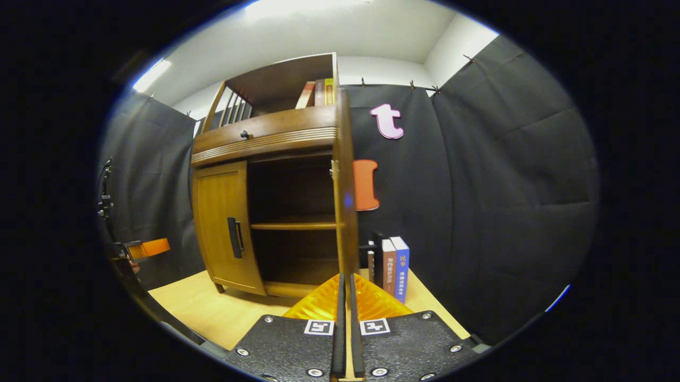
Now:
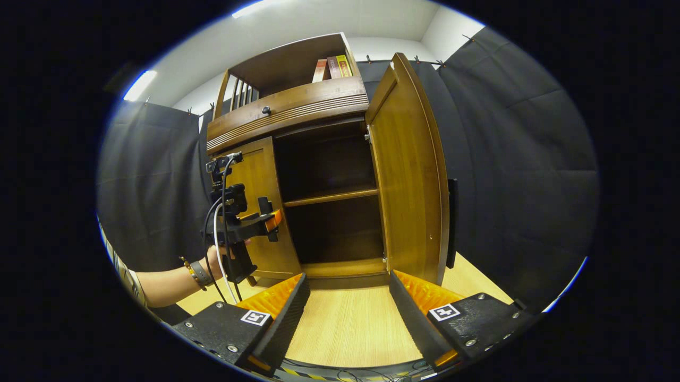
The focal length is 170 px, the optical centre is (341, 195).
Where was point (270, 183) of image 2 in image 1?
[240, 205]
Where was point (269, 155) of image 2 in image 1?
[242, 178]
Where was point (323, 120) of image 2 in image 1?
[294, 150]
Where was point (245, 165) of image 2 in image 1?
[220, 184]
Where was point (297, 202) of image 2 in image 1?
[263, 226]
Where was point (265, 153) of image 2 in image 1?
[239, 176]
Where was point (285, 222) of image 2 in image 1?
[250, 242]
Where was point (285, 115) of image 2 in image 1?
[261, 141]
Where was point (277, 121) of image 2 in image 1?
[254, 146]
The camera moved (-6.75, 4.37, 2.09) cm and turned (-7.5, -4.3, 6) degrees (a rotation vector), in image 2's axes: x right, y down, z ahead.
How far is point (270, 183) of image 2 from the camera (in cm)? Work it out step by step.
Same point in image 1: (240, 205)
Lens distortion: too large to triangulate
Depth ≈ 47.2 cm
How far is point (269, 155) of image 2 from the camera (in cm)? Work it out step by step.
Same point in image 1: (242, 178)
Lens distortion: too large to triangulate
Depth ≈ 46.2 cm
